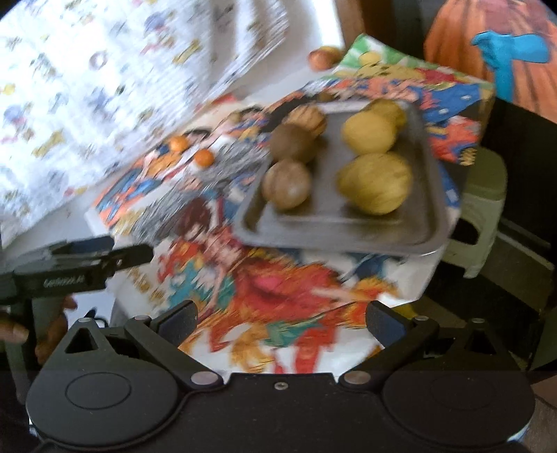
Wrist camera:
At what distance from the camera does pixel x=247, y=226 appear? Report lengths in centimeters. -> 26.0 cm.
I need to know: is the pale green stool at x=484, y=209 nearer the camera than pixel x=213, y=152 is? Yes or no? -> No.
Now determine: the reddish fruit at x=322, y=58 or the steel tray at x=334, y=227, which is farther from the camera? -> The reddish fruit.
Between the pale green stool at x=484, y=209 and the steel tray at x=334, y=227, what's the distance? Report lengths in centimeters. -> 61.0 cm.
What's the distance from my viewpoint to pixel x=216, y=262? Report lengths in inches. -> 9.9 in.
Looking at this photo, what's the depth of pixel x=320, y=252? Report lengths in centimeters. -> 22.3 cm.
